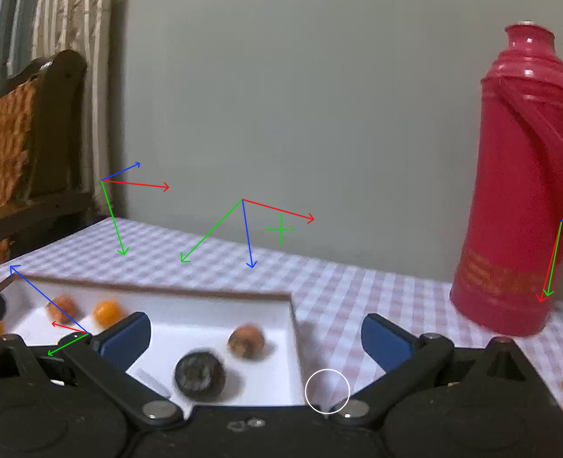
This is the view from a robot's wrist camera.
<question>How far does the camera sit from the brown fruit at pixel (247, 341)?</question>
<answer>That's 26.7 centimeters.</answer>
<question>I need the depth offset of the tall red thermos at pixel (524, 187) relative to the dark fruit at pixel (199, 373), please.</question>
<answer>The gap is 5.1 centimeters.</answer>
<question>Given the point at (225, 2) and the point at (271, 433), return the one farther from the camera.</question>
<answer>Probably the point at (225, 2).</answer>
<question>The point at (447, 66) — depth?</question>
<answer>Close to 39.0 centimeters.</answer>
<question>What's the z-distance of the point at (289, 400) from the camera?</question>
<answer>Depth: 23.1 centimeters.</answer>
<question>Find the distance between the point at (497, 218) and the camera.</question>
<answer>It's roughly 30.6 centimeters from the lens.</answer>
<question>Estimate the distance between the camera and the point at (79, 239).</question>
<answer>I'd say 52.5 centimeters.</answer>
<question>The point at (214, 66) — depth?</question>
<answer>It's roughly 53.2 centimeters from the lens.</answer>
